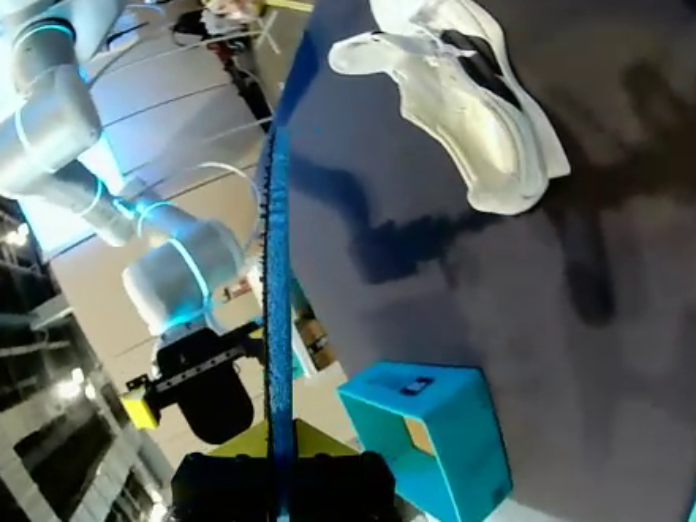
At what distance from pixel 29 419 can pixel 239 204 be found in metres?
5.103

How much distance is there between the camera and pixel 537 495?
0.438m

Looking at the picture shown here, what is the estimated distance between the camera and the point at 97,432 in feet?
15.648

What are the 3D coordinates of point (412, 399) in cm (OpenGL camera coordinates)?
(11.5, -22.9, -52.6)

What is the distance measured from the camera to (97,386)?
508.1cm

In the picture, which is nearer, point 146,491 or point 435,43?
point 435,43

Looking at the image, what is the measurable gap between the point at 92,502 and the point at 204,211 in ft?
18.925

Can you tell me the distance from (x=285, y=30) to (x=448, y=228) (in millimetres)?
1913

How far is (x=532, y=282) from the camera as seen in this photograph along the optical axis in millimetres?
372

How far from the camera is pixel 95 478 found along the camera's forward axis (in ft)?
12.320

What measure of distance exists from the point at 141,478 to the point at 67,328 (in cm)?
378.2

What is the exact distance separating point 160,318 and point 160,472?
7940mm

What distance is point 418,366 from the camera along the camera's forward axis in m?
0.659

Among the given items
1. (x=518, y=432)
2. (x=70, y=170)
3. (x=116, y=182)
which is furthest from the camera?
(x=116, y=182)

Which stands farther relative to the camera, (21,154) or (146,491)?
(146,491)

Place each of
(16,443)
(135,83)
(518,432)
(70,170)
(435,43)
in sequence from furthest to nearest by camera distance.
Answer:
(16,443) > (135,83) > (518,432) > (70,170) > (435,43)

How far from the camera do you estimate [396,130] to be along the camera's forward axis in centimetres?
46.2

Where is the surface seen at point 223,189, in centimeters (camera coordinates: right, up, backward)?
(-84.1, 51.4, -216.9)

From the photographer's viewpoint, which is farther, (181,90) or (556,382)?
(181,90)

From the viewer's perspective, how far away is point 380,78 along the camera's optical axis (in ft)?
1.408

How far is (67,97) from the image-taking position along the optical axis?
0.923ft

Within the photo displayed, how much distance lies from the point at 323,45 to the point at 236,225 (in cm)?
188.8

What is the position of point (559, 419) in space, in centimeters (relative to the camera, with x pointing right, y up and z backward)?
(32.4, -21.6, -38.0)
